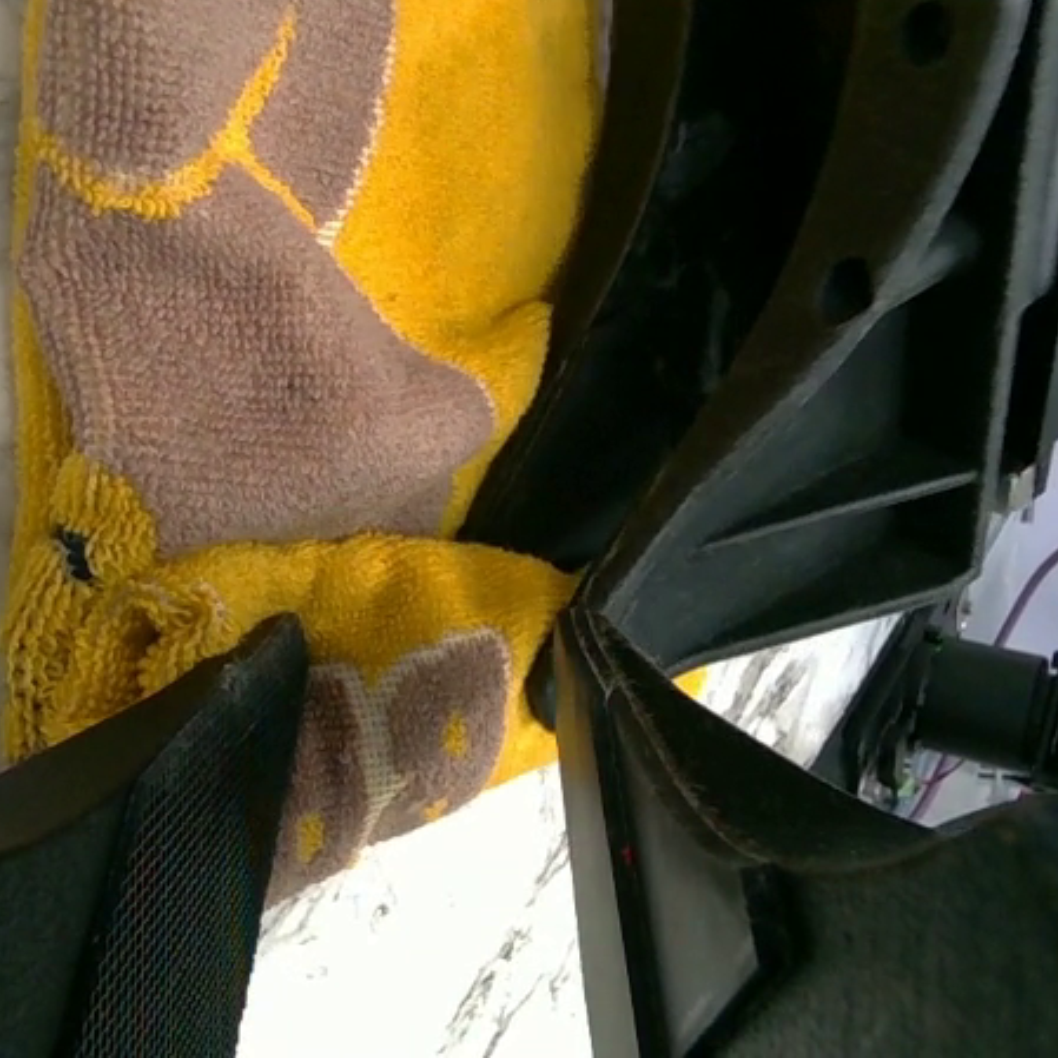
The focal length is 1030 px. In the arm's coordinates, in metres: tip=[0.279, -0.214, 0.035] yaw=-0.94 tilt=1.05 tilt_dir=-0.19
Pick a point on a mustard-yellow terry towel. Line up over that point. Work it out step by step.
Mustard-yellow terry towel: pixel (312, 90)
Going straight down, the gripper lands at: (390, 623)
Error right in the picture ≈ -0.007 m
Error up in the picture ≈ 0.074 m
Picture right, in the arm's axes = (cos(yaw), sin(yaw)) = (cos(-0.94), sin(-0.94)) = (0.590, -0.808)
Picture up, in the arm's axes = (-sin(yaw), cos(yaw)) = (0.808, 0.590)
Move = error right × picture right + error up × picture up = -0.007 × (0.590, -0.808) + 0.074 × (0.808, 0.590) = (0.056, 0.049) m
New position = tip + move = (0.279, -0.214) + (0.056, 0.049) = (0.335, -0.165) m
Length of the move = √(0.056² + 0.049²) = 0.074 m
Lined up to begin with (within 0.02 m)? 0.074 ≥ 0.02, so no
